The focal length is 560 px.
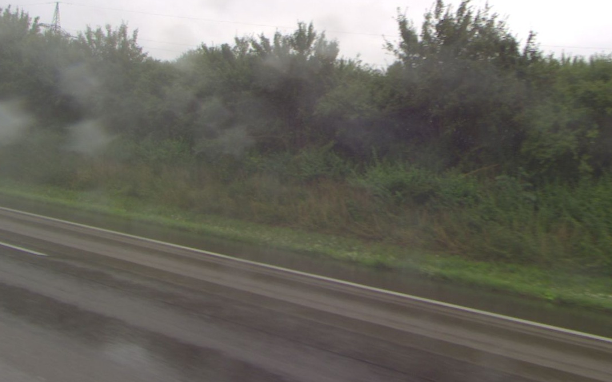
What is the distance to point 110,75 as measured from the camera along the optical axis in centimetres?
3096

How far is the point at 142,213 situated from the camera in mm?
20184

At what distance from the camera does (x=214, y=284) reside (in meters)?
8.50

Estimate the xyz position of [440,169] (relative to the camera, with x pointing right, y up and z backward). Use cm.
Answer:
(505, 76, -2096)

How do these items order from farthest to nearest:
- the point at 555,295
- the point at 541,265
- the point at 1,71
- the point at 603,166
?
the point at 1,71 → the point at 603,166 → the point at 541,265 → the point at 555,295

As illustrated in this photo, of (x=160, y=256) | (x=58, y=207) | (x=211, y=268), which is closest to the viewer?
(x=211, y=268)

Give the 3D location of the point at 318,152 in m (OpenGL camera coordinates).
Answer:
(0.51, 1.48, -22.60)

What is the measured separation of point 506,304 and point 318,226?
670 cm

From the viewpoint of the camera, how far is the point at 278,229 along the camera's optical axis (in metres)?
19.7

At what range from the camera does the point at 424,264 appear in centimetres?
1432

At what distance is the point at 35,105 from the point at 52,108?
39.0 inches

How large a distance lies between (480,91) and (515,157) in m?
2.85

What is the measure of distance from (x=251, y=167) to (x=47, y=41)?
18842 millimetres

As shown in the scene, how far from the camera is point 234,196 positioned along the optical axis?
73.2 feet

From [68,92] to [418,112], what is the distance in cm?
2141

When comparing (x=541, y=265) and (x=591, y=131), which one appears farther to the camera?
(x=591, y=131)

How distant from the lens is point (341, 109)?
2230 cm

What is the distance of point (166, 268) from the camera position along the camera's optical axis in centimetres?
968

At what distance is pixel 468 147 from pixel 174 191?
39.3ft

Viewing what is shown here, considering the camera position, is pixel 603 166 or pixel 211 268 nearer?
pixel 211 268

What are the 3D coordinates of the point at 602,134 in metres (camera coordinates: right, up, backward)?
(10.05, 1.84, -18.68)

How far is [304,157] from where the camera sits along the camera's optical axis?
875 inches

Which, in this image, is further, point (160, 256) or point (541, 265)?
point (541, 265)
